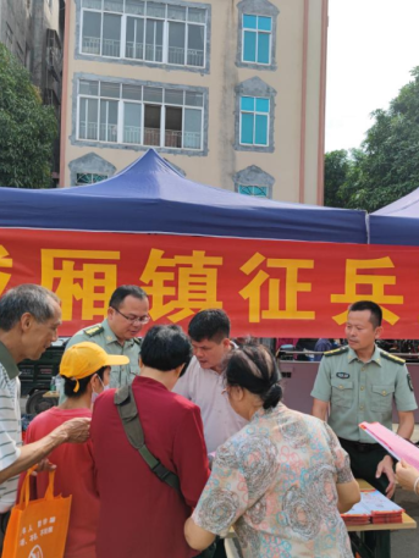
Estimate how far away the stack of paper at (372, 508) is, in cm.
246.9
